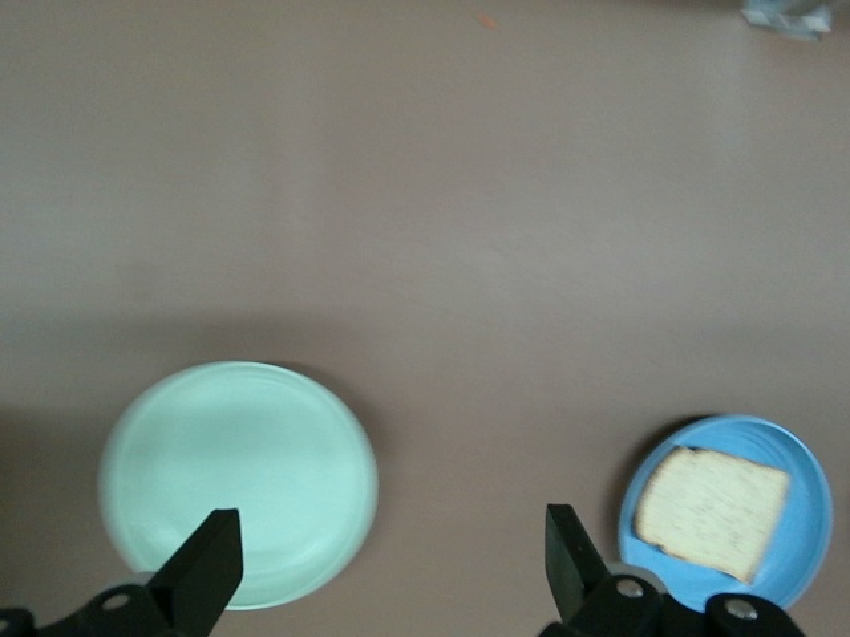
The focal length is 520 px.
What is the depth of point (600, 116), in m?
0.433
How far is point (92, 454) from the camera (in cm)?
40.7
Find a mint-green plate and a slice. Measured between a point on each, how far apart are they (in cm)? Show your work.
Mint-green plate: pixel (249, 437), depth ≈ 41.3 cm
Slice: pixel (709, 507), depth ≈ 44.6 cm
Offset in the image plane ≈ 39.7 cm
Depth offset = 44.6 - 41.3 = 3.3 cm
Total distance = √(offset in the image plane² + depth offset²) = √(39.7² + 3.3²) = 39.8 cm
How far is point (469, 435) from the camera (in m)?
0.442
